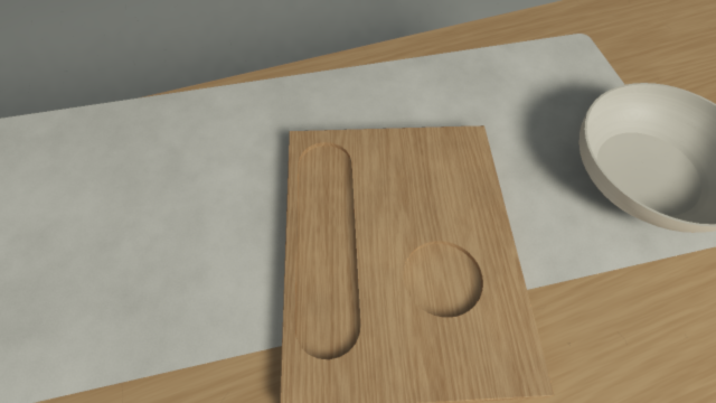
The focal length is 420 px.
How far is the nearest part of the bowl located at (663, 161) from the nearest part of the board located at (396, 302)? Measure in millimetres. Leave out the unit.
61
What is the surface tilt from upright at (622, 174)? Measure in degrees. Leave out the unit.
90
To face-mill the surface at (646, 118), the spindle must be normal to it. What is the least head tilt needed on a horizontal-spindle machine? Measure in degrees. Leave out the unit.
52
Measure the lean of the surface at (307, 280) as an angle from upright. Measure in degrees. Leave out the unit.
90
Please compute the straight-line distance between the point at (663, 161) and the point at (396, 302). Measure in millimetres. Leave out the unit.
244
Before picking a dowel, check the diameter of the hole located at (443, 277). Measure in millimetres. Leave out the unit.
51
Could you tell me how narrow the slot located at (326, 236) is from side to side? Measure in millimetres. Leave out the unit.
40
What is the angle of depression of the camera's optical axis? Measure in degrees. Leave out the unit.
60
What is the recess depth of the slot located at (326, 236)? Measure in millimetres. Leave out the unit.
4
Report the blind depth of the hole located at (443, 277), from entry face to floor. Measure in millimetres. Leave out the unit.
5
